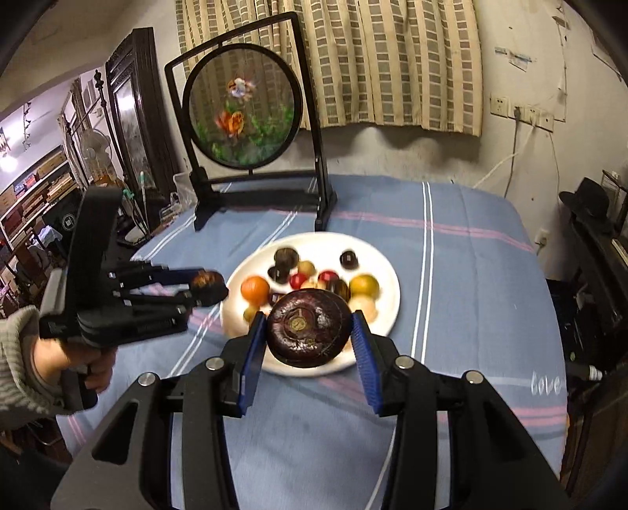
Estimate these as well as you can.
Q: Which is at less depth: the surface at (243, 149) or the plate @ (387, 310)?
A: It's the plate @ (387, 310).
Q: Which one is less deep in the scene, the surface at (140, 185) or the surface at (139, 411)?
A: Going with the surface at (139, 411).
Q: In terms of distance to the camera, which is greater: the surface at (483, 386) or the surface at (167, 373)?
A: The surface at (167, 373) is the more distant one.
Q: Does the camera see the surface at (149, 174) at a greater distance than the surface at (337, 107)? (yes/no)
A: Yes
